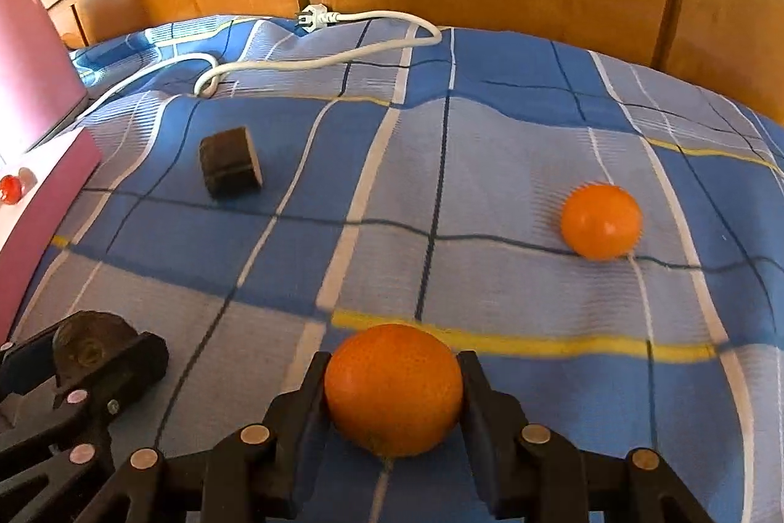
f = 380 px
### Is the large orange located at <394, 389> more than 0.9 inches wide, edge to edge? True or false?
True

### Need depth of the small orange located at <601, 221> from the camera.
5.3 inches

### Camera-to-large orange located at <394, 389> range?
3.5 inches

